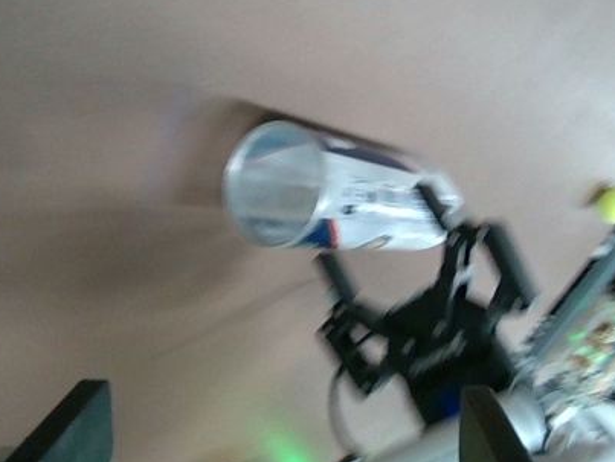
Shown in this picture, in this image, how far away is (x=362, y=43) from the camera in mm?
384

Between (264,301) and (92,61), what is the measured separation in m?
0.284

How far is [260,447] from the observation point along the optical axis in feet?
2.355

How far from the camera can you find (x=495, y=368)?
14.34 inches

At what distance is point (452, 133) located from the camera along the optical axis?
0.551 meters

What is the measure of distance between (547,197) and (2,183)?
798mm

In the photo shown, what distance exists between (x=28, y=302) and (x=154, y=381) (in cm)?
16.3

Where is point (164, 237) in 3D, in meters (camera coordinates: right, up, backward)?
(-0.090, -0.003, -0.376)

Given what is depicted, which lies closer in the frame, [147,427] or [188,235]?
[188,235]

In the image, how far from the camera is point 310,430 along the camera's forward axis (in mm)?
803

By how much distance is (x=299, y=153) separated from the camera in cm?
35.7

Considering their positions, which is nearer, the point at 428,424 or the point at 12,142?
the point at 12,142

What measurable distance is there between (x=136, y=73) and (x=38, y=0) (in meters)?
0.060

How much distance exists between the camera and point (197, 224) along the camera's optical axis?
390mm

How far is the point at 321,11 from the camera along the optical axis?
342mm

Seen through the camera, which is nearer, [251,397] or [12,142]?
[12,142]

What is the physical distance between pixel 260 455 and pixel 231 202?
45.4cm

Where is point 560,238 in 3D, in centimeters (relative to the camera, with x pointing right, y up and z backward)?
(49.0, -1.4, -113.0)

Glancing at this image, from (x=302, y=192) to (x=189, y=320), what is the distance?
15.9 centimetres

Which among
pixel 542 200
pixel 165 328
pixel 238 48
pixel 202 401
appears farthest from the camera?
pixel 542 200

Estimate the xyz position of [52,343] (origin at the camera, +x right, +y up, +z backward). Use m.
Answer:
(-0.156, -0.069, -0.370)

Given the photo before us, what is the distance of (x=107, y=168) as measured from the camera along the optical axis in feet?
1.026

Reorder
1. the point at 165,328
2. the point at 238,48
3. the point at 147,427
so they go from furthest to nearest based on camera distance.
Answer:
the point at 147,427 > the point at 165,328 > the point at 238,48
